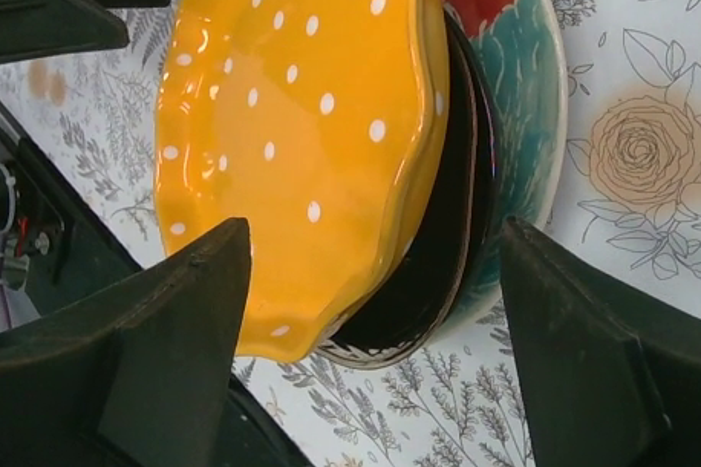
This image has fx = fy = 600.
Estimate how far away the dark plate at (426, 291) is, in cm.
22.0
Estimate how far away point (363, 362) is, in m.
0.229
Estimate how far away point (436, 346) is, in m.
0.275
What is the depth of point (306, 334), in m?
0.205
